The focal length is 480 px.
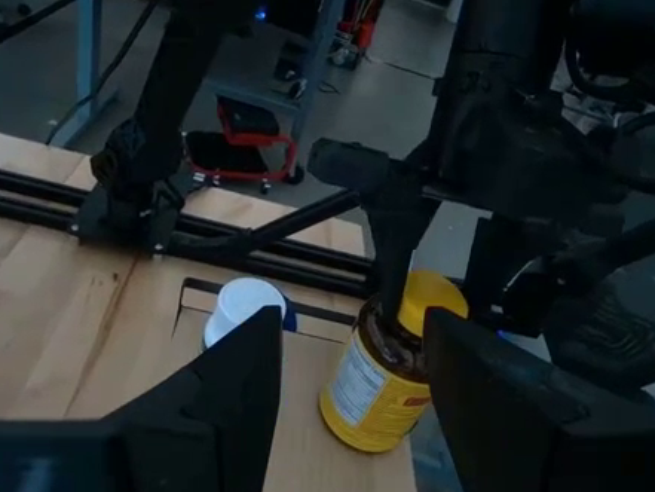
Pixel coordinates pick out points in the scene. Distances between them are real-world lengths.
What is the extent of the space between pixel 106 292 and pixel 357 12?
4110mm

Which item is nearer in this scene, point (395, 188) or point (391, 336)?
point (395, 188)

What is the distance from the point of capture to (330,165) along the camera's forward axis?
0.247 meters

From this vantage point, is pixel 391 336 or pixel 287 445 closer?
pixel 391 336

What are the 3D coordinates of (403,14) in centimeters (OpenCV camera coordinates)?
(84.6, -260.0, 541.3)

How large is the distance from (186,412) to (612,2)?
246 millimetres

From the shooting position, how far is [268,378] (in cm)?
8.6

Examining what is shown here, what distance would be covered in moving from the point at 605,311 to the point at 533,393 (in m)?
1.137

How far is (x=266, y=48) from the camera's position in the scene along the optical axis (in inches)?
117.84

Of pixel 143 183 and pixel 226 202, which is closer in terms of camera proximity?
pixel 143 183

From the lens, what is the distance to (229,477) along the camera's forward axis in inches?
2.47

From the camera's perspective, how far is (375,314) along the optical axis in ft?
1.032

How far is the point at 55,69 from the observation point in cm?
270.6

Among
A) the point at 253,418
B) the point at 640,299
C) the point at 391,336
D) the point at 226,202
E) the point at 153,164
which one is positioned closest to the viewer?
the point at 253,418

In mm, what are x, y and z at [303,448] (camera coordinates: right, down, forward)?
(-17, 146, 345)

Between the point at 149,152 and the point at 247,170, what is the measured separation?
180.8 cm

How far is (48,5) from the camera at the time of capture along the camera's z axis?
3304 mm

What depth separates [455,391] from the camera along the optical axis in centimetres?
8.9

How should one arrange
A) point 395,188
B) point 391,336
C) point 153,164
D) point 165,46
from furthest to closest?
point 153,164, point 165,46, point 391,336, point 395,188

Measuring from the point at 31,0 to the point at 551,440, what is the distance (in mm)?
4169

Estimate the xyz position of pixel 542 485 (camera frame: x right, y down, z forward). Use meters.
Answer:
(0.029, 0.032, 0.064)

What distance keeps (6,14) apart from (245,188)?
2142mm

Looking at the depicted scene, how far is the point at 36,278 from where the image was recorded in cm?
55.9
